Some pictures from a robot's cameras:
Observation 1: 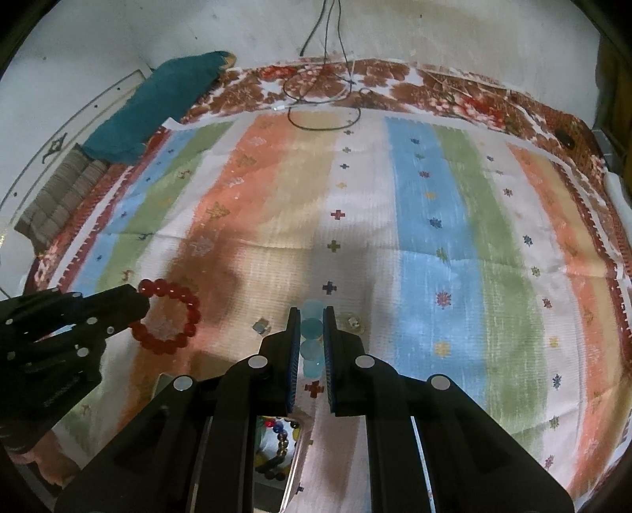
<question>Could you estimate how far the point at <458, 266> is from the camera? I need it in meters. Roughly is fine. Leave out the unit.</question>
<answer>0.27</answer>
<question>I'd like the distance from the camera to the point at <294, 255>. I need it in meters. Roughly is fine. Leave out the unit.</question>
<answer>0.31</answer>
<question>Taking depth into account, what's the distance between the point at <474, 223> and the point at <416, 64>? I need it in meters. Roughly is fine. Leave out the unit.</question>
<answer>0.68</answer>
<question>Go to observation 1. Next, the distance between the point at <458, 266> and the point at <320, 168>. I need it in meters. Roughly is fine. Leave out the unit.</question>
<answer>0.27</answer>
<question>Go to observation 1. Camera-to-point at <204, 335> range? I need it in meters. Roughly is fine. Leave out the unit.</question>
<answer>0.26</answer>
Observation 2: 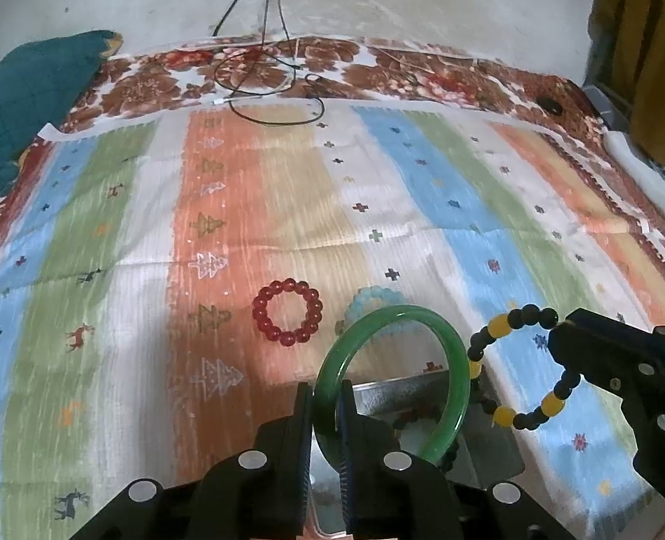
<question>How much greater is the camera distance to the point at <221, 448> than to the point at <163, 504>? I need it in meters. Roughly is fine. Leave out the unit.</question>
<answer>0.17</answer>
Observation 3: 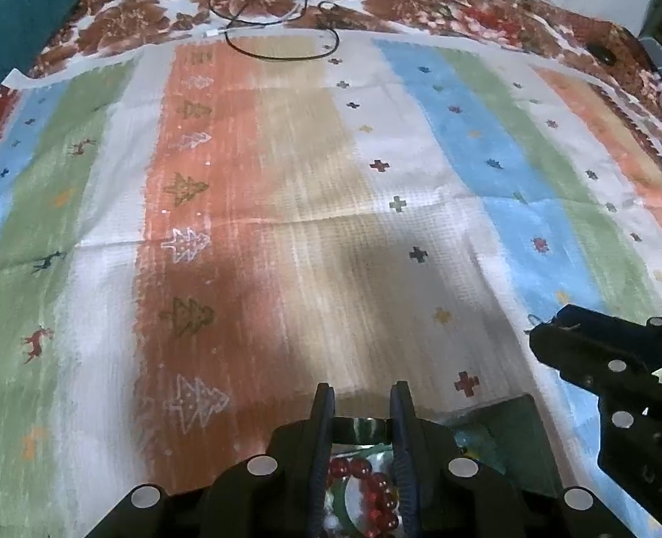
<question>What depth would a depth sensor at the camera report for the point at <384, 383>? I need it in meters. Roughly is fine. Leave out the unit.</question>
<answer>0.25</answer>
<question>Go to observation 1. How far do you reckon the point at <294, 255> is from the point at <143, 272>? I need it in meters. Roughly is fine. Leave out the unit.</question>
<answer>0.24</answer>
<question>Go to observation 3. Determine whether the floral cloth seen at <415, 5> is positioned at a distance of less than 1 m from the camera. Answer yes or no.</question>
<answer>Yes</answer>
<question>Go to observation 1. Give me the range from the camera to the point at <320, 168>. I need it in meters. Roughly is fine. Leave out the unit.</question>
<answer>0.40</answer>
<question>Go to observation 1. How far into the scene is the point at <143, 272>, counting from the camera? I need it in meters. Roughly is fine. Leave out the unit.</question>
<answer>0.31</answer>
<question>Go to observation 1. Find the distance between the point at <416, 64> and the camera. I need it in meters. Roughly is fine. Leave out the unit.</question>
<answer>0.58</answer>
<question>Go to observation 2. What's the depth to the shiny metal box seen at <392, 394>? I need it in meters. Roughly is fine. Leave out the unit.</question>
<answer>0.23</answer>
